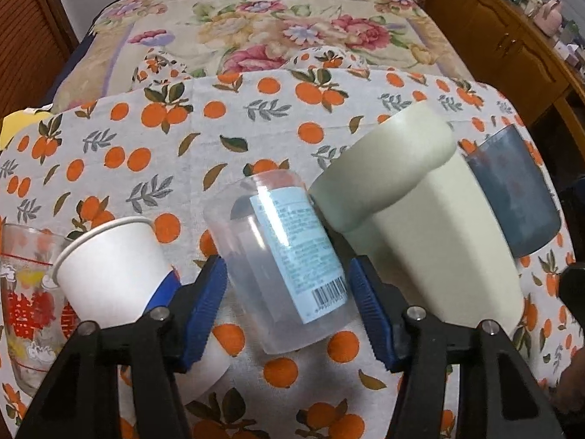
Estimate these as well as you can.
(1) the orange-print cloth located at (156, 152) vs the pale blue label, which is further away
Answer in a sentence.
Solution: Given the orange-print cloth located at (156, 152) and the pale blue label, the farther one from the lens is the orange-print cloth.
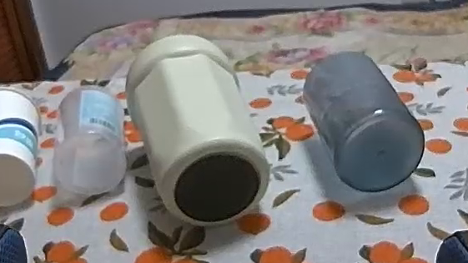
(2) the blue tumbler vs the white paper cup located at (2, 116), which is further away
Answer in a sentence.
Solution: Given the blue tumbler and the white paper cup located at (2, 116), the farther one from the lens is the white paper cup.
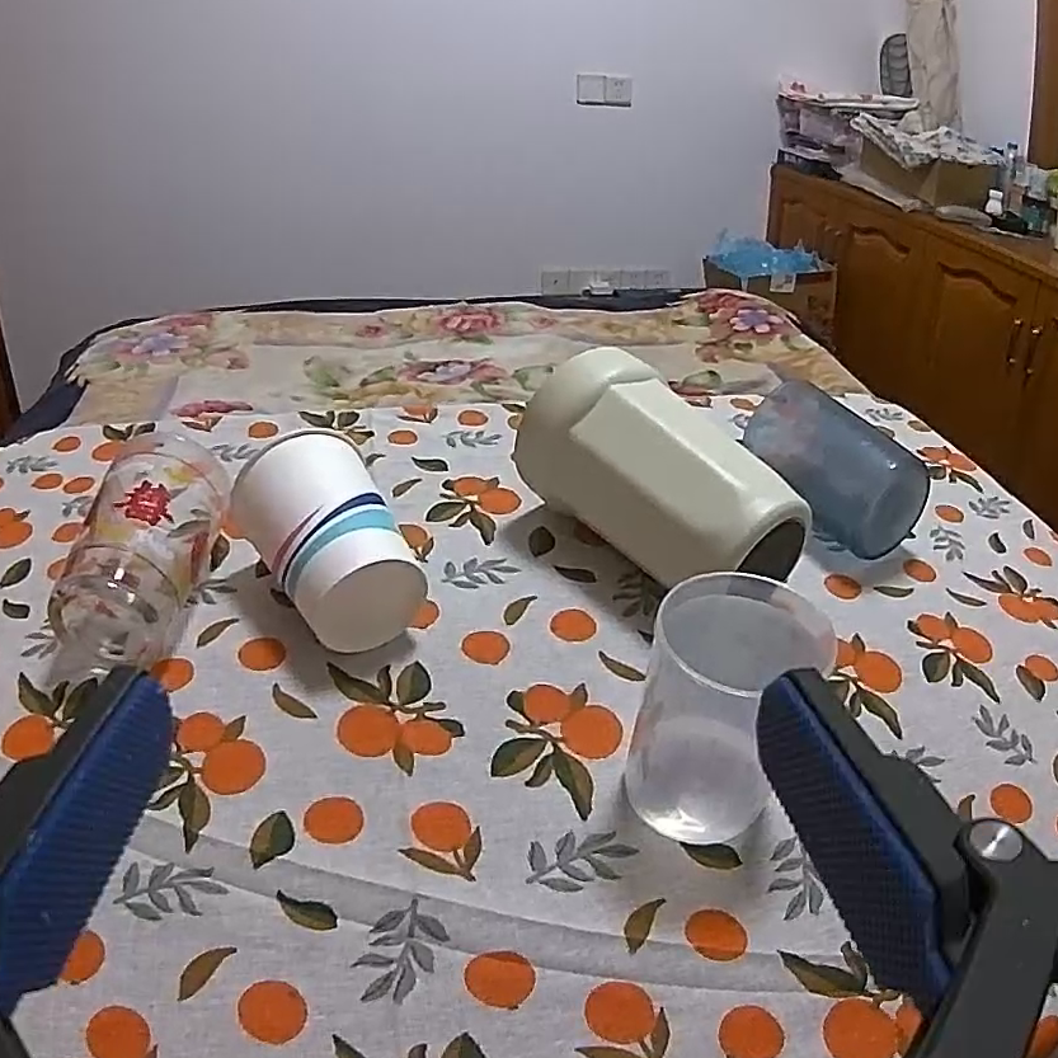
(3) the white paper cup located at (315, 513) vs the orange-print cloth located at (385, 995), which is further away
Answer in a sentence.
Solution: Given the white paper cup located at (315, 513) and the orange-print cloth located at (385, 995), the farther one from the lens is the white paper cup.
